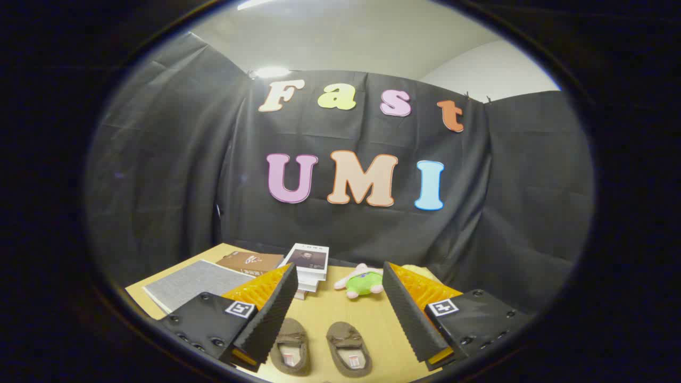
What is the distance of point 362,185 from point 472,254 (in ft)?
2.94

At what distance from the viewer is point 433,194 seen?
91.2 cm

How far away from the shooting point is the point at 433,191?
912mm

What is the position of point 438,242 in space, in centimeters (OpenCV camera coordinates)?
(55.7, 30.1, 90.7)

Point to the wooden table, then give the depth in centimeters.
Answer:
(341, 314), 43.5 centimeters

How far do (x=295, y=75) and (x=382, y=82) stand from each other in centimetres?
62.6

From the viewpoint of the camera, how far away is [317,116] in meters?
0.93

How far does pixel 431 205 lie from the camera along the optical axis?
91.3cm

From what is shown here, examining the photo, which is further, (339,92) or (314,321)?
(339,92)

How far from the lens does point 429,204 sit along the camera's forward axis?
3.000 feet

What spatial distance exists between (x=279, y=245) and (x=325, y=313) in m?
0.65

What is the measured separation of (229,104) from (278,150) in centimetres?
59.0

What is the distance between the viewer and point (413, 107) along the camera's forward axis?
2.961 ft

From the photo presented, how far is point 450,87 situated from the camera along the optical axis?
1058 mm

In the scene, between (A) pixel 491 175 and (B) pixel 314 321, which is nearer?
(B) pixel 314 321

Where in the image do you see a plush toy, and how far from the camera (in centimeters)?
(362,281), 53.0 centimeters

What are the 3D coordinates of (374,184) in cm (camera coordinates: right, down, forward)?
(16.2, -8.7, 93.5)

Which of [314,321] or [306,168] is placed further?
[306,168]

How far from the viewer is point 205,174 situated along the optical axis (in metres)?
0.82
